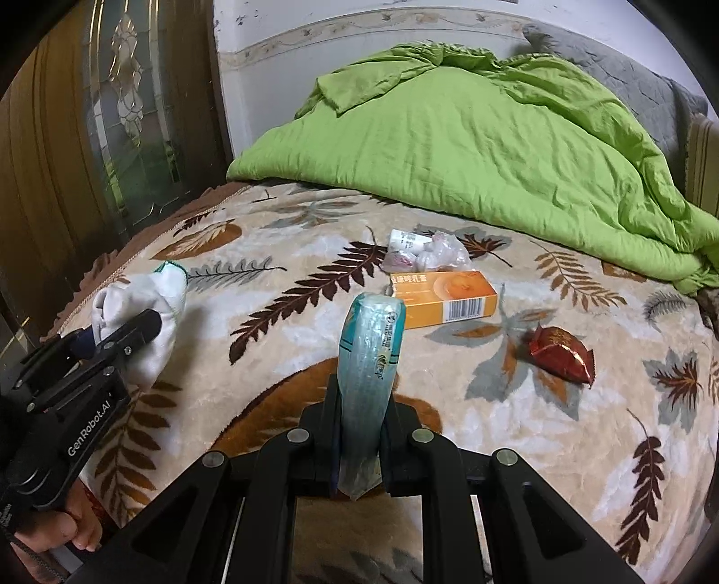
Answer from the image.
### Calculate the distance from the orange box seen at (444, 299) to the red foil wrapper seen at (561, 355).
About 11.5 centimetres apart.

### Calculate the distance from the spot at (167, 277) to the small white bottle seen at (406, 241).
About 24.1 centimetres apart.

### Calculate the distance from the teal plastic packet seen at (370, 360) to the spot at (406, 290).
About 16.6 centimetres apart.

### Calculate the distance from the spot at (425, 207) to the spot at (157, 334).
About 43.5 centimetres apart.

